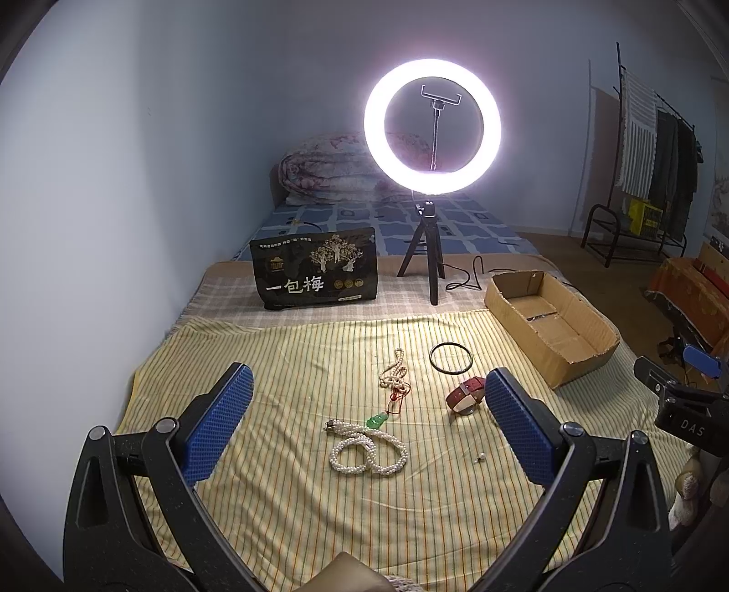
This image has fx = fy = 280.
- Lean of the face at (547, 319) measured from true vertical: 89°
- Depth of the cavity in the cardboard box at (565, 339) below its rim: 57 mm
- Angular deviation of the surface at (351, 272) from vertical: 14°
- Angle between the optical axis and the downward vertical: 56°
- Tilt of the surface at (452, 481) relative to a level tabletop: 0°
